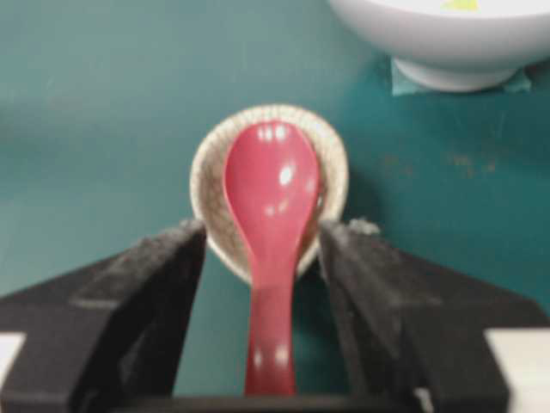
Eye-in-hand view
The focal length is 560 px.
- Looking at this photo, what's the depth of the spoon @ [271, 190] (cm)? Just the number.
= 22.0
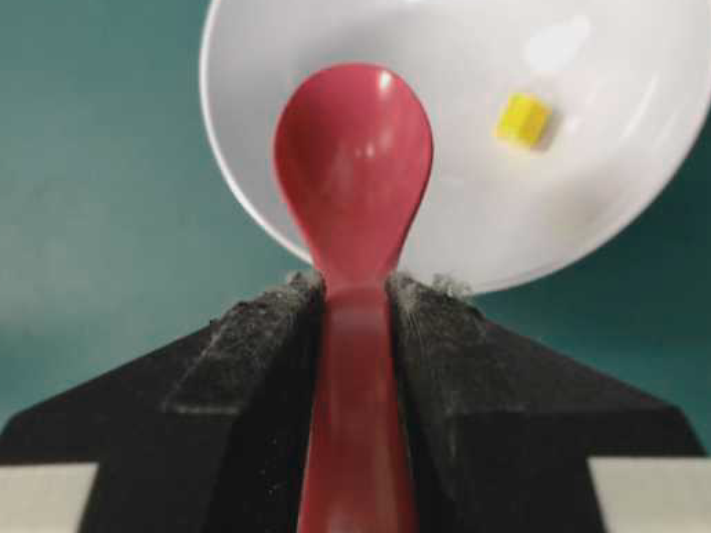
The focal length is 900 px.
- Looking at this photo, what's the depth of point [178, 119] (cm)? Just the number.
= 36.4
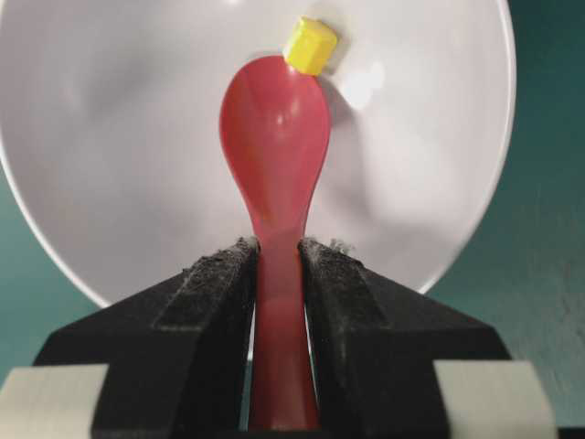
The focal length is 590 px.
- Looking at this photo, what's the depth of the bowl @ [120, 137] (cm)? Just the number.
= 21.3
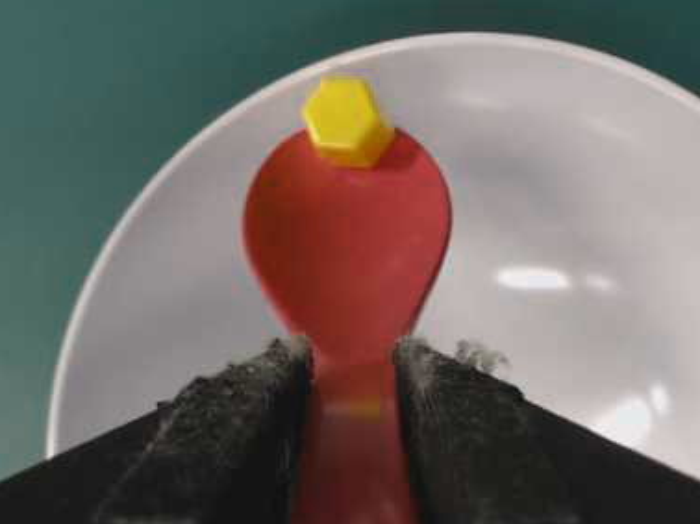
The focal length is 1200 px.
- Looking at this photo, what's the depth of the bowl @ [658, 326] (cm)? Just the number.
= 25.7
